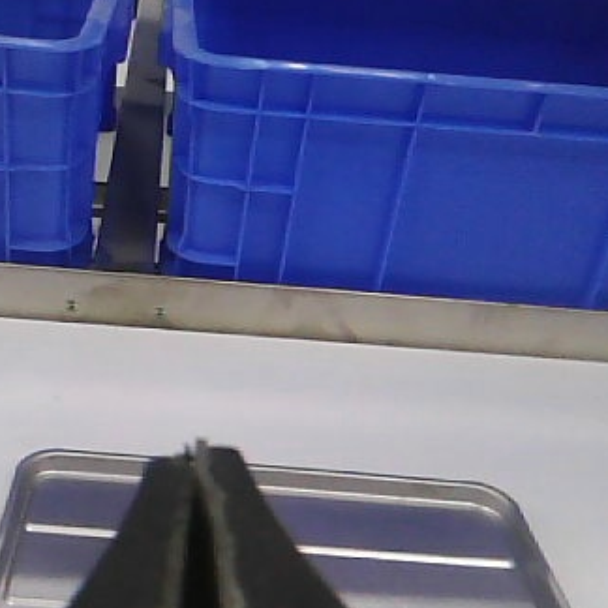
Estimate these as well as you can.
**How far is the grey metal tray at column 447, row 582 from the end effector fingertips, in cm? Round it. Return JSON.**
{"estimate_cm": 32}

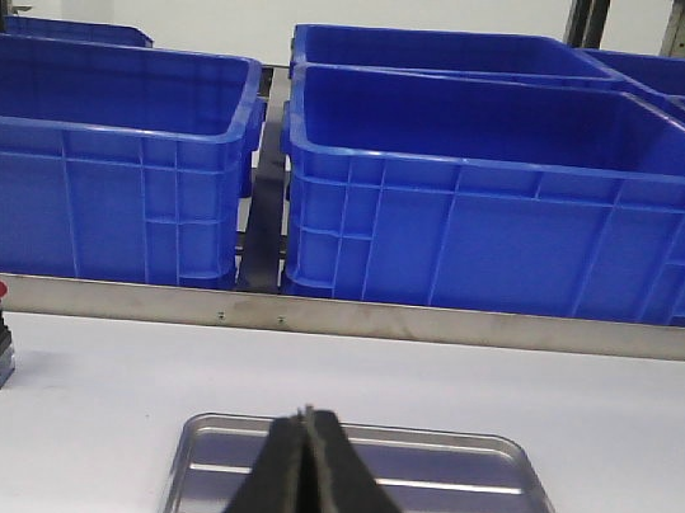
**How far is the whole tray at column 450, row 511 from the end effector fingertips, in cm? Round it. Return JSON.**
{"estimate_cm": 31}

